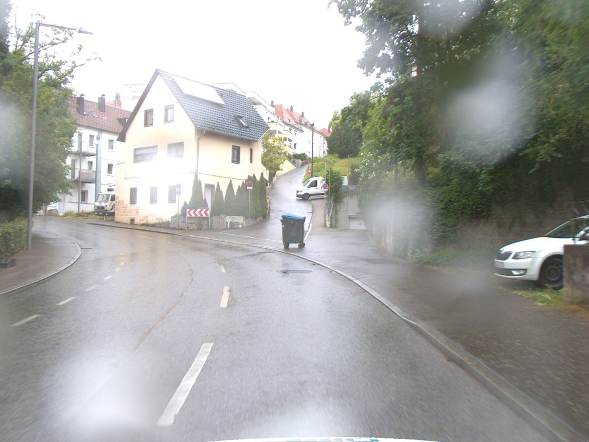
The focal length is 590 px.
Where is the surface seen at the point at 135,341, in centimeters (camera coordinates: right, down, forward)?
(-202, 146, 762)

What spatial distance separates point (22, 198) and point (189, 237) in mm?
12351

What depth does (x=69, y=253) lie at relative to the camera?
22.2 meters

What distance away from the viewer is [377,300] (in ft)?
37.5

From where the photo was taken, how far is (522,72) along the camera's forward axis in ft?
18.3

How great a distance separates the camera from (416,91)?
1754 centimetres

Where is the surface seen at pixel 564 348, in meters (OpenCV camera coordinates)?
(2.95, 1.34, 6.49)

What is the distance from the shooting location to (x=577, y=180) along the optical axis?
57.4ft

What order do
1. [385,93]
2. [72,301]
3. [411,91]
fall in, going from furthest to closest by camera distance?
[385,93] > [411,91] > [72,301]

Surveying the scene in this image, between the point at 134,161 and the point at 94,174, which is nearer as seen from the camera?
the point at 134,161

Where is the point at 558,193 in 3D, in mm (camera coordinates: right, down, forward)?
(8017, -786, 17932)

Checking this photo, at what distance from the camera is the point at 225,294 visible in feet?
39.5

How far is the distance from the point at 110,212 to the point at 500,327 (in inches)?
1897

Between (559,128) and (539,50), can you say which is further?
(559,128)

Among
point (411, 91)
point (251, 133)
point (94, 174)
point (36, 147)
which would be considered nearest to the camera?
point (411, 91)

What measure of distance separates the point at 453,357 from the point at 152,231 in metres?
36.5

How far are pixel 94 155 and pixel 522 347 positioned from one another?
5677 cm

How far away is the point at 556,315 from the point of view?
29.1 ft

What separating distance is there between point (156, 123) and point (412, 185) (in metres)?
31.8

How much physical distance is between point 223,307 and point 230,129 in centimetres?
3748

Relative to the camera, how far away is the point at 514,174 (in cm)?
1811

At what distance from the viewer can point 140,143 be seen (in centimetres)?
4864

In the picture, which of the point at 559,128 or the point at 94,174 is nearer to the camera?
the point at 559,128
